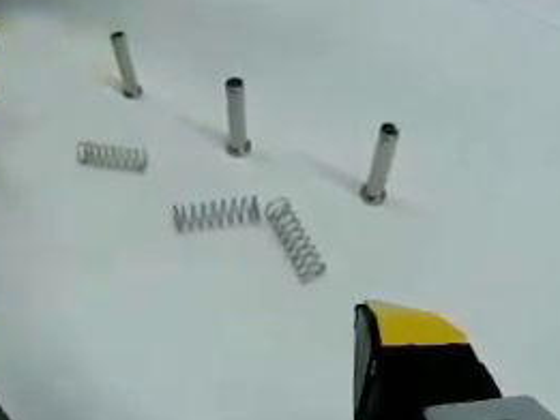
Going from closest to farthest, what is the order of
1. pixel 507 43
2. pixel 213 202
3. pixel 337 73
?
pixel 213 202 → pixel 337 73 → pixel 507 43

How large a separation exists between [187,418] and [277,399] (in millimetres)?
45

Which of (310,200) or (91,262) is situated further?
(310,200)

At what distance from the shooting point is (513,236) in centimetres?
27.4

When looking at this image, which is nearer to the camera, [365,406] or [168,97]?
[365,406]

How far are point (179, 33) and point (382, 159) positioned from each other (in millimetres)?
256

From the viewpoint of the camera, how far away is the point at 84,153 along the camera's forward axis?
30.8cm

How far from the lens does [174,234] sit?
10.73 inches

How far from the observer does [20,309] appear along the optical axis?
23.3 centimetres

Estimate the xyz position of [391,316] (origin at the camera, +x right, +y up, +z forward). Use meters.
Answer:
(0.029, -0.027, 0.110)

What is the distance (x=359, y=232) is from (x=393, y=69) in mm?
170

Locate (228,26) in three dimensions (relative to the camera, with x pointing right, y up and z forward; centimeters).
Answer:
(-4.6, 17.7, 41.3)

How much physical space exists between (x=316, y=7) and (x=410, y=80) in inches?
5.56

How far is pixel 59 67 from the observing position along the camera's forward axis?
1.223 ft

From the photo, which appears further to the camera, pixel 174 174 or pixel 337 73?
pixel 337 73

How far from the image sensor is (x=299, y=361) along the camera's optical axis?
229 millimetres

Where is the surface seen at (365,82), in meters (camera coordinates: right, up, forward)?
(0.074, 0.101, 0.361)

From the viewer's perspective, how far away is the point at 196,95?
0.349 meters

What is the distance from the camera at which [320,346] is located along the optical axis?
234 millimetres

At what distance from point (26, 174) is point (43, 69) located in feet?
0.454

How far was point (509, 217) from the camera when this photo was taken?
0.283 m

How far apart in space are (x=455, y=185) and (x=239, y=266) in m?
0.156

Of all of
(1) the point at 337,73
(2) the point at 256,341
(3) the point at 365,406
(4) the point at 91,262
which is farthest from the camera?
(1) the point at 337,73
